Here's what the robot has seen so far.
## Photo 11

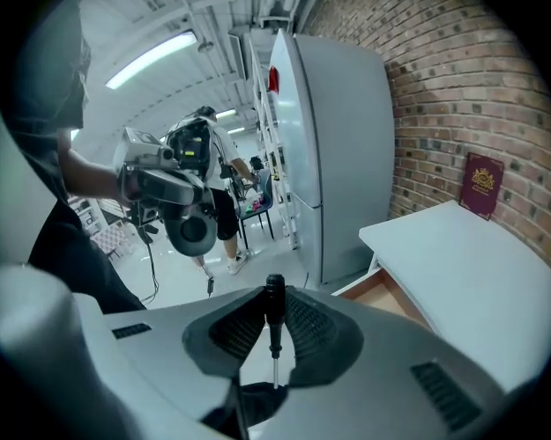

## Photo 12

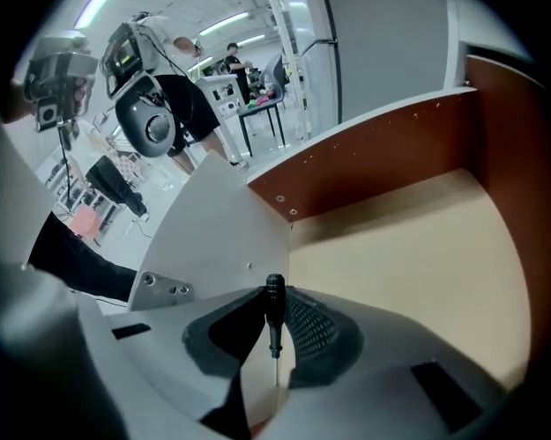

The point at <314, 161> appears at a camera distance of 12.2cm.
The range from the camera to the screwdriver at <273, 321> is 10.1cm.
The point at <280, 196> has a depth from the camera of 16.6cm.
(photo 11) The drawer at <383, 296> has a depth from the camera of 32.7cm.
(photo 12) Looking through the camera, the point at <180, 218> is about 9.0cm away.
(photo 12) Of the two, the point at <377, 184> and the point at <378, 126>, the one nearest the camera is the point at <378, 126>.
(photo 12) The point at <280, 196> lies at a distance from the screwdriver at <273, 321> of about 13.6cm.
